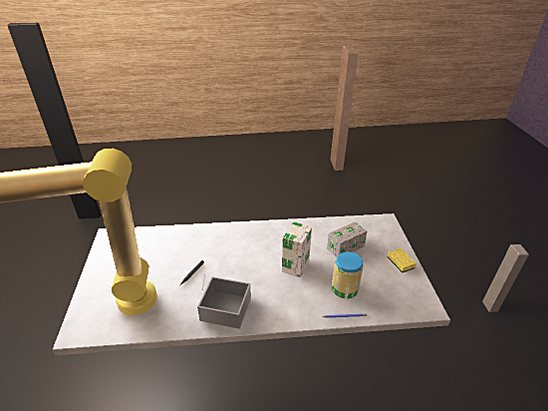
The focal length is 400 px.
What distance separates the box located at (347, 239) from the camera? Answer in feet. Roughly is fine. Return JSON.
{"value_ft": 5}

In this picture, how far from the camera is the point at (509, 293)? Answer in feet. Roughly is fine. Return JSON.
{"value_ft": 8}

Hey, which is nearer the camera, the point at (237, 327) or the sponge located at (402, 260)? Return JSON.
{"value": "point at (237, 327)"}

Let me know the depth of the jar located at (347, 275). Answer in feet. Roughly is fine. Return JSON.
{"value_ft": 4}

